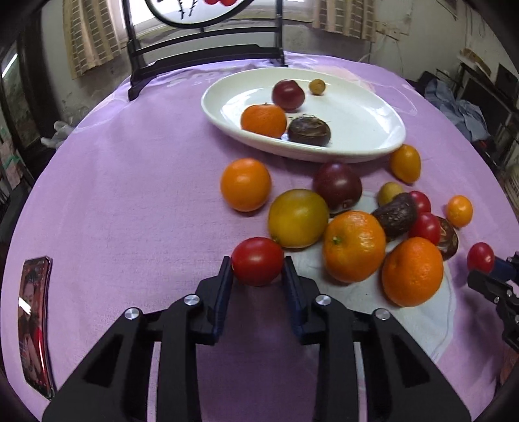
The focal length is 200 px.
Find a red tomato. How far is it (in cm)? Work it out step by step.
Location: (257, 261)
Opposite edges: (231, 261), (283, 261)
Apparent span = 283 - 231 = 52 px
True span: about 2.9 cm
Depth = focal length * true span / apparent span = 200 * 2.9 / 52 = 11.2 cm
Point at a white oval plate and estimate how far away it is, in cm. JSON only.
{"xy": [356, 107], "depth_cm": 24.5}
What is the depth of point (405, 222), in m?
0.105
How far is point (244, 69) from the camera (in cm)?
34.9
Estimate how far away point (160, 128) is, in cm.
22.3
